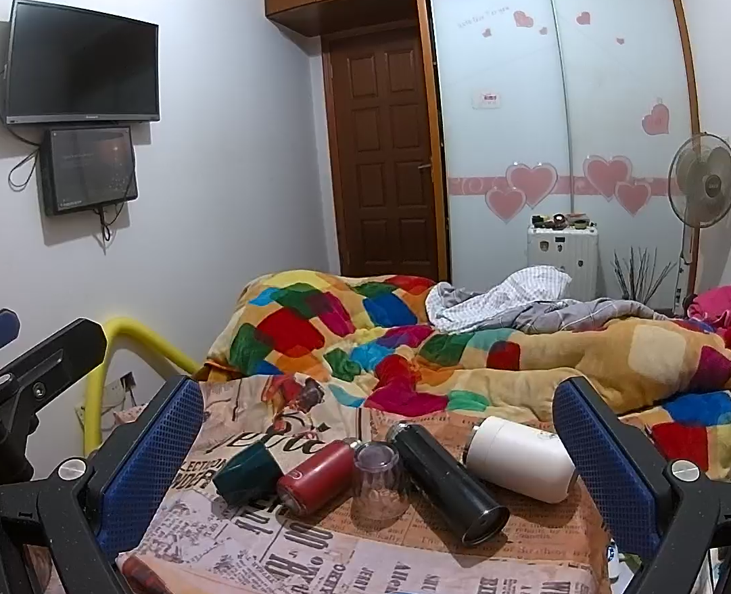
Of the pair the surface at (388, 254) and the surface at (590, 316), the one farther out is the surface at (388, 254).
Relative to the camera, the surface at (126, 148) sits at a depth of 4.3 feet.
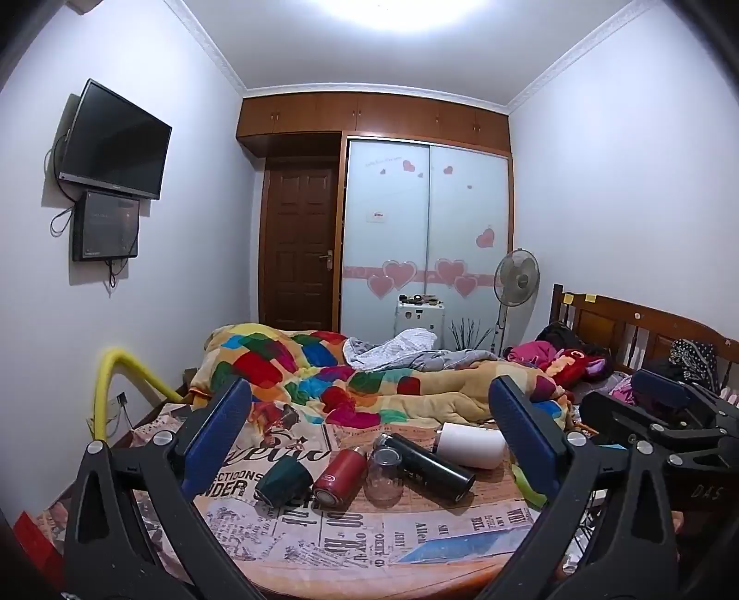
Of the pair the surface at (309, 104) and the surface at (425, 480), the one farther out is the surface at (309, 104).
Relative to the camera, the surface at (464, 187) sits at a depth of 7.4 feet.
